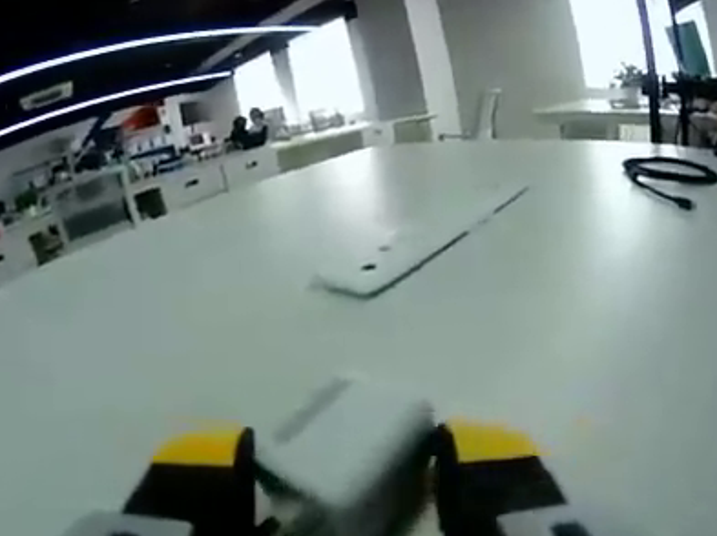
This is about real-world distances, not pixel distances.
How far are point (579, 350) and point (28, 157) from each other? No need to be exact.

7.49 m.

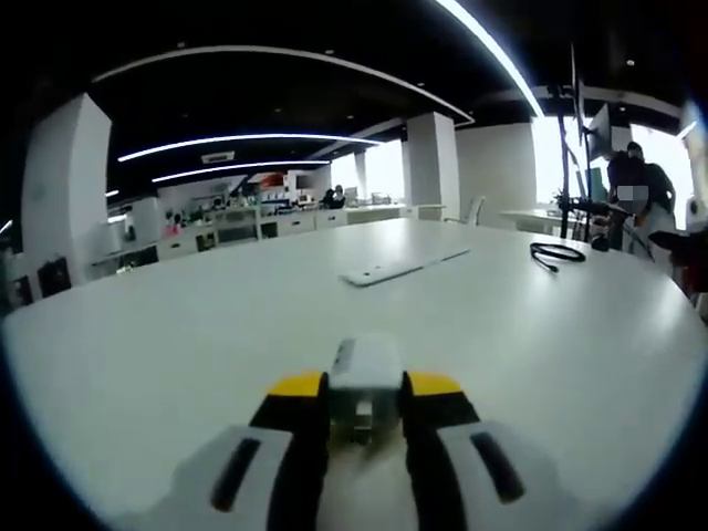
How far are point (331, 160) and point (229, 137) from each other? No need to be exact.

3.71 m.

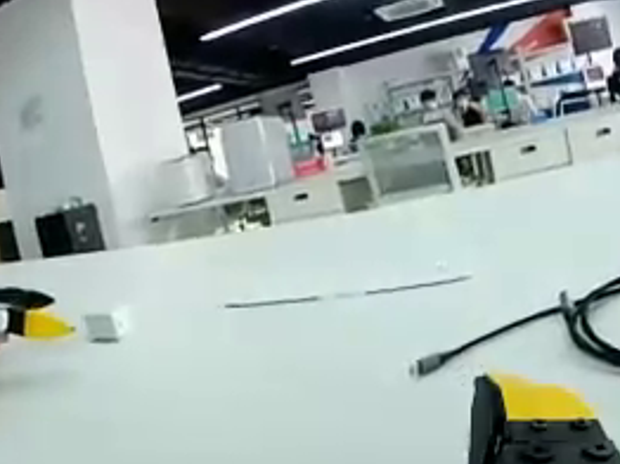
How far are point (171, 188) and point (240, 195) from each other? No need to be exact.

0.53 m.

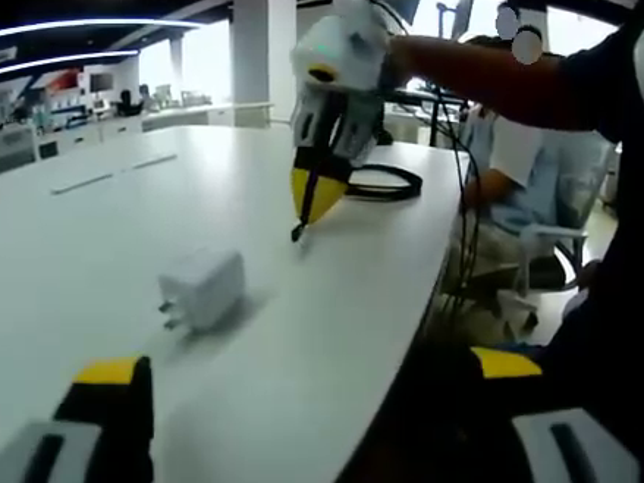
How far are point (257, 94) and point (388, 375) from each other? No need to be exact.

4.57 m.

